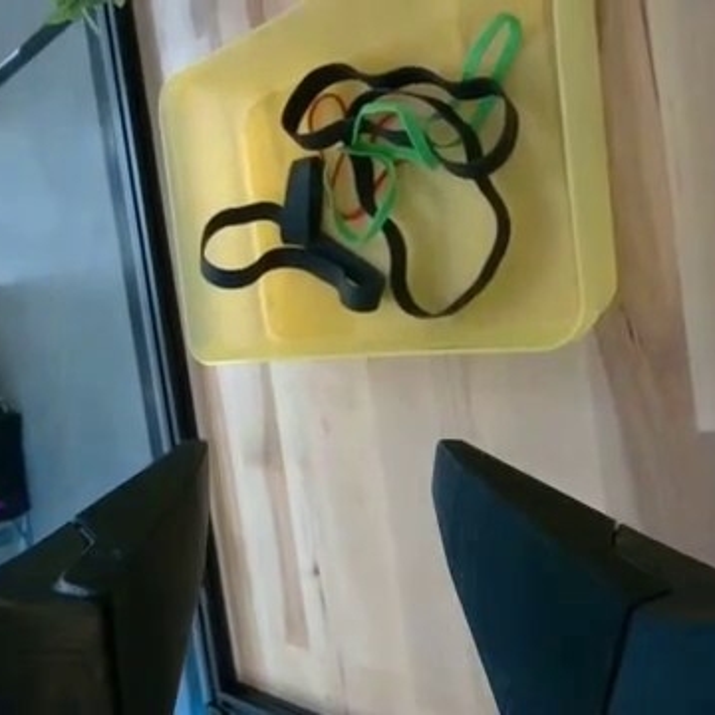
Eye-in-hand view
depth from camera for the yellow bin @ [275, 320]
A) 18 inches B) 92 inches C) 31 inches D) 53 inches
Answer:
A
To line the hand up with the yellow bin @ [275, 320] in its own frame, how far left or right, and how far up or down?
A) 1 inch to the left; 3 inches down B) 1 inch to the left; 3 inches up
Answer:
A
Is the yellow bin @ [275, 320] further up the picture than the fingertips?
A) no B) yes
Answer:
B
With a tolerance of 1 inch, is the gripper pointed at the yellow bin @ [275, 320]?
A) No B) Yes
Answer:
A
